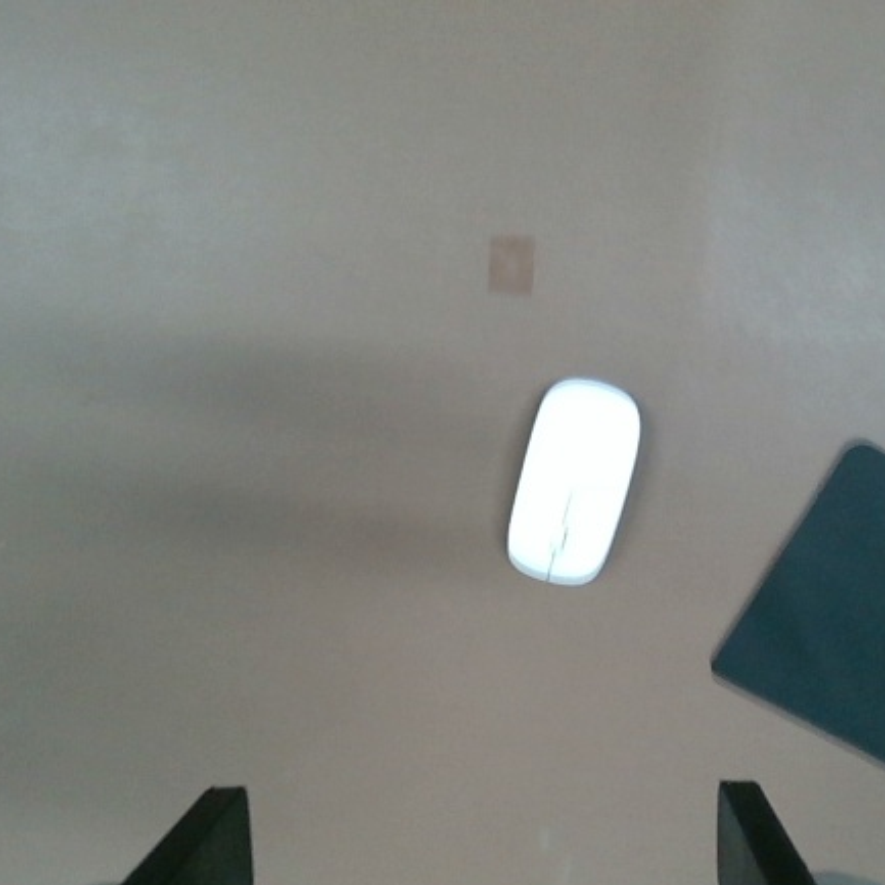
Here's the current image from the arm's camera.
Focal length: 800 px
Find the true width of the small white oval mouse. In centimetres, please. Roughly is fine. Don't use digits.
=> Six centimetres
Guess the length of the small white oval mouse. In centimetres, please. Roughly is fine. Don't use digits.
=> Twelve centimetres
